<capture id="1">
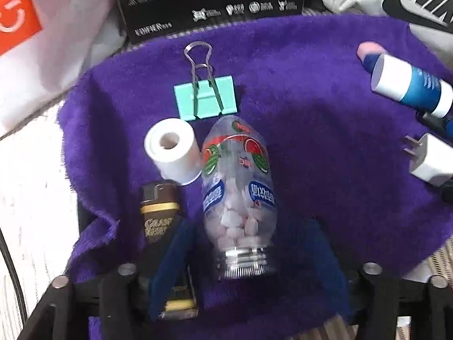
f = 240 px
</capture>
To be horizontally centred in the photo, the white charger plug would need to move left.
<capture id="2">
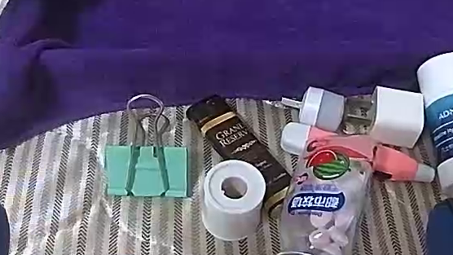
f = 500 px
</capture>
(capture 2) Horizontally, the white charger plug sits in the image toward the right.
